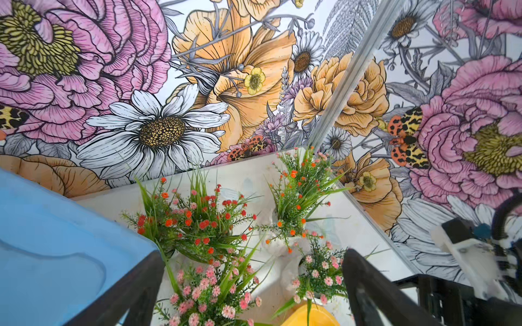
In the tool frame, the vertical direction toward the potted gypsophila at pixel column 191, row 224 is down.
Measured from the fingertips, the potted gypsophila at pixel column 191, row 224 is 0.215m away.
